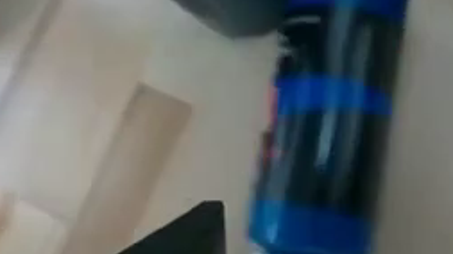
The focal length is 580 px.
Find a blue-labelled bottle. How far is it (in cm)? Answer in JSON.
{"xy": [339, 33], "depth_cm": 14.1}
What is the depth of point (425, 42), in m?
0.170
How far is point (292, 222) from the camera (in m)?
0.135
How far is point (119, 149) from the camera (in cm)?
19.0
